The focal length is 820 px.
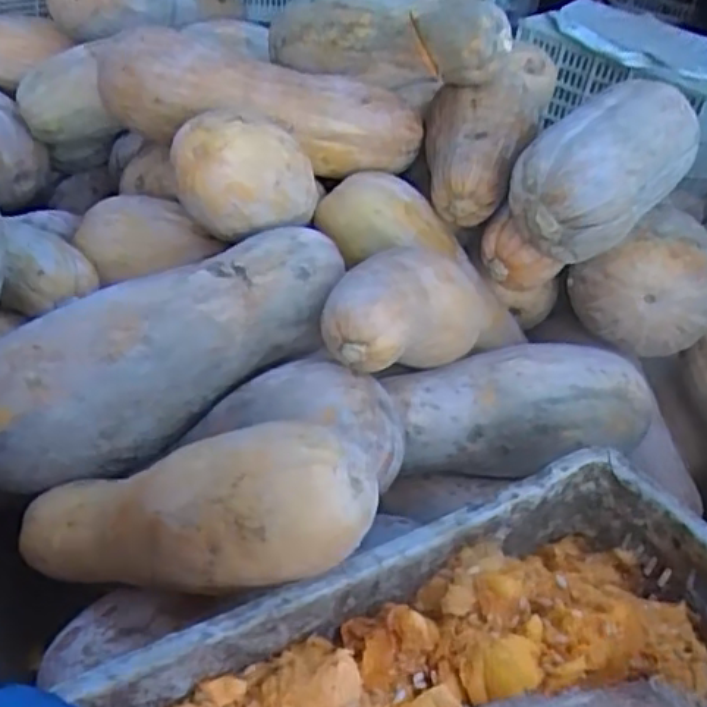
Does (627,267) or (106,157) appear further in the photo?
(106,157)

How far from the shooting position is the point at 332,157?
109.9 cm

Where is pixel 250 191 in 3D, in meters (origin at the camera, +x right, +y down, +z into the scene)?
(-0.110, -0.173, 0.884)

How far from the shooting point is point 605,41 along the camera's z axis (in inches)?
70.60

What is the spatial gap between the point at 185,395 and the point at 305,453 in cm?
25.6

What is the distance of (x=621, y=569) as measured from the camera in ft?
2.458

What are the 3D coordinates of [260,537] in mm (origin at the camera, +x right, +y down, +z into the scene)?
(-64, 127, 568)

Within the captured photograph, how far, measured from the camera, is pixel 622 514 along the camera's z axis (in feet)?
2.491

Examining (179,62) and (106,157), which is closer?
(179,62)

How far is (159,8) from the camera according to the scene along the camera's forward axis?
4.576ft

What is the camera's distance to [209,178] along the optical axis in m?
0.880

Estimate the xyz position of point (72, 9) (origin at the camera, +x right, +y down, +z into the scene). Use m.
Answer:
(-0.454, -0.555, 1.346)

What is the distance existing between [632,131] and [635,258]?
5.75 inches

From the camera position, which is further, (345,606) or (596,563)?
(596,563)

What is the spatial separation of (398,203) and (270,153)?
0.613ft

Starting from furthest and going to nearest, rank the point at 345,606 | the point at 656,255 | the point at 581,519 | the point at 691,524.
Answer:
the point at 656,255 → the point at 581,519 → the point at 691,524 → the point at 345,606

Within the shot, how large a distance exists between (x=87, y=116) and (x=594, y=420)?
0.848 meters

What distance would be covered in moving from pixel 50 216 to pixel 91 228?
6.60 inches

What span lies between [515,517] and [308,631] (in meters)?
0.210

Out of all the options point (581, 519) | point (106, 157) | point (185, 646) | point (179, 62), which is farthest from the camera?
point (106, 157)

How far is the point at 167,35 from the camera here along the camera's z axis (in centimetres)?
104.9

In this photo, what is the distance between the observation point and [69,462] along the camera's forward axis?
77.5 centimetres

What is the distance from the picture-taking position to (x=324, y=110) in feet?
3.540
